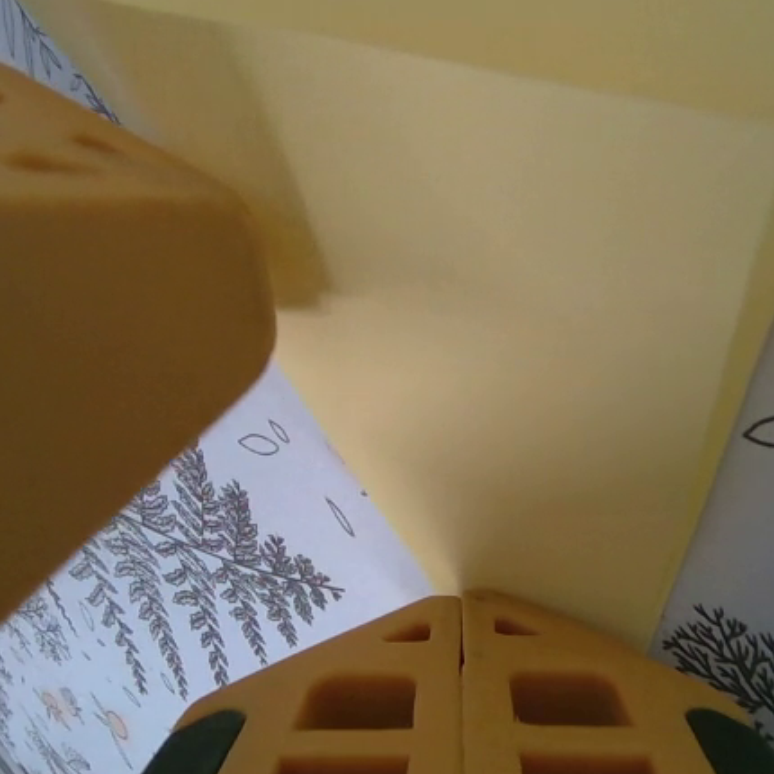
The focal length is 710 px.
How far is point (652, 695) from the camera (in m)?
0.07
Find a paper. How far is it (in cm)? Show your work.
Pixel: (526, 380)
Opposite edges: (452, 18), (457, 583)
Size in pixels = sqrt((457 - 452)^2 + (583 - 18)^2) = 565 px
Real size ≈ 6.6 cm
Depth = focal length * real size / size in pixels = 710 * 6.6 / 565 = 8.3 cm
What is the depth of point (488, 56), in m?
0.07
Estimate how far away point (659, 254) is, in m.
0.06
